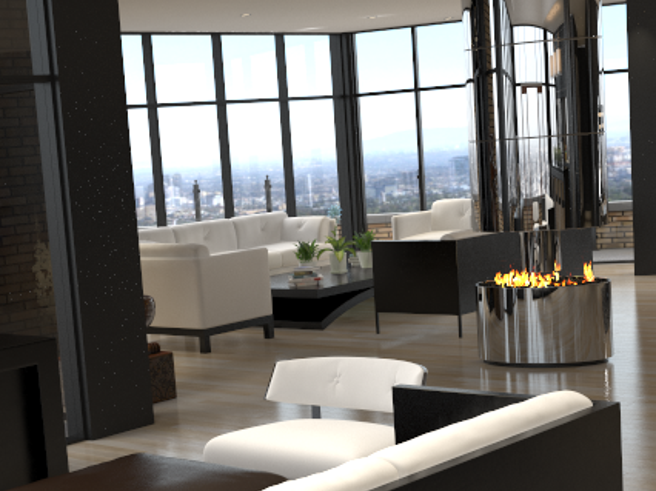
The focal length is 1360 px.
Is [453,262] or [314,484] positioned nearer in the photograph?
[314,484]

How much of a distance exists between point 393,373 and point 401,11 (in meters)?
8.50

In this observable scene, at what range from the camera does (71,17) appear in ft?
24.5

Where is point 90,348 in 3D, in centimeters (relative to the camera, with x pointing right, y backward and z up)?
(-134, -754, -58)

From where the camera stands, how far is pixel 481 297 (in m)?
9.20

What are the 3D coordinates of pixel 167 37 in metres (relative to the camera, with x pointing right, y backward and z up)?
(-1.61, -13.63, 2.06)

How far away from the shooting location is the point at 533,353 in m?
8.95

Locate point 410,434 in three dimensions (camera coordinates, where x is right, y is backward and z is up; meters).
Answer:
(0.27, -4.57, -0.64)

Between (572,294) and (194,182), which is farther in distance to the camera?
(194,182)

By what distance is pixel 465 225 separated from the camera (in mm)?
14102

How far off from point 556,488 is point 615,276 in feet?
33.6

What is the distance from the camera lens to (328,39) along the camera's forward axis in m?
15.6

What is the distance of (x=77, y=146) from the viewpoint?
7.48 metres

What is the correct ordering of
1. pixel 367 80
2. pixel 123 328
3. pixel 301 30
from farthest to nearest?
pixel 367 80, pixel 301 30, pixel 123 328

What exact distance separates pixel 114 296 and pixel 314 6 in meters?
5.31

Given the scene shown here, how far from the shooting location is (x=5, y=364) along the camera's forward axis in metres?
6.25

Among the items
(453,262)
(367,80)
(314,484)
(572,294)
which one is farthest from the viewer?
(367,80)

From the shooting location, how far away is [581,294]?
888 cm

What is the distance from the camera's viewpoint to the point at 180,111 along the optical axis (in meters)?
13.8

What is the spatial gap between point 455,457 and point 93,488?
1.50 meters

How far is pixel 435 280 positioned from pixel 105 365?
3624 millimetres

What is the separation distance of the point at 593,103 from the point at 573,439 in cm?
522

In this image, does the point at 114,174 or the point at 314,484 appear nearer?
the point at 314,484
